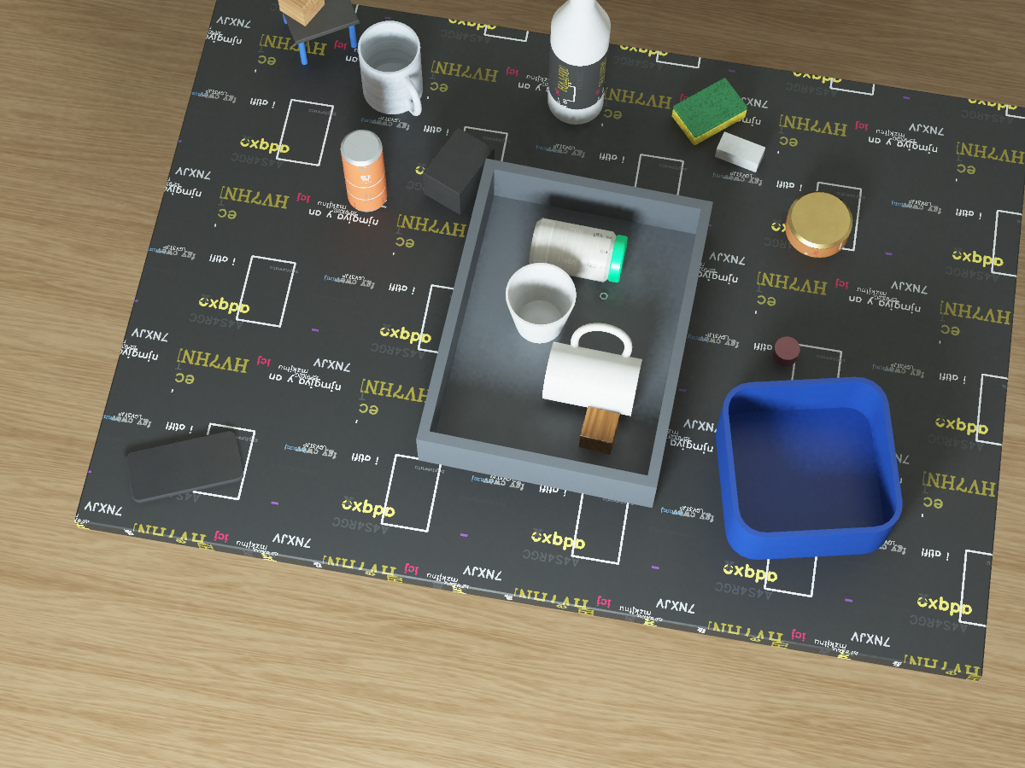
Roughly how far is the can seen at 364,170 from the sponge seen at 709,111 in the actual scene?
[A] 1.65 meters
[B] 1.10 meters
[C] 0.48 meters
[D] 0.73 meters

C

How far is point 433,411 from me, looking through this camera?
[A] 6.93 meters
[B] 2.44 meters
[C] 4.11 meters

B

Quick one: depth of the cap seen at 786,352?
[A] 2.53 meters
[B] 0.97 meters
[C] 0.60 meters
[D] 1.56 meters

A

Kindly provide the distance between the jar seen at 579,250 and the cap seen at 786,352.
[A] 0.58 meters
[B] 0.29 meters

B

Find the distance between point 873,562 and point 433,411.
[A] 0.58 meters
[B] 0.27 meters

A

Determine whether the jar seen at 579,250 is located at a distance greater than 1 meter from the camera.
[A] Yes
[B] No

A

